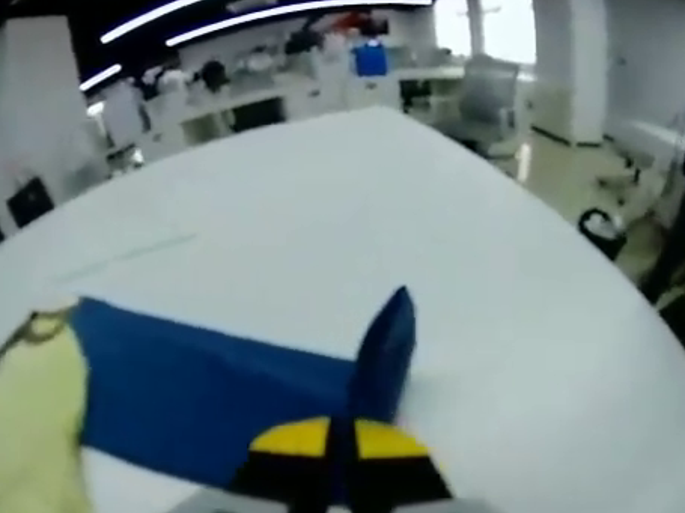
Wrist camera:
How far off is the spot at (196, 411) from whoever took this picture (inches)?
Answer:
I'd say 7.2 inches.
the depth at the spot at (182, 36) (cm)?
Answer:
438.2 centimeters, roughly.
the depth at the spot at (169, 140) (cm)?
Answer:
The depth is 196.5 centimeters.
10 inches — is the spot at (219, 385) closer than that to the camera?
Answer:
yes
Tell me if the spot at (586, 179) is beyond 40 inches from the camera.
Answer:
yes
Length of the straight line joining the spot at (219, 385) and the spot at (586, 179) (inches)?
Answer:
Best guess: 118.2 inches.
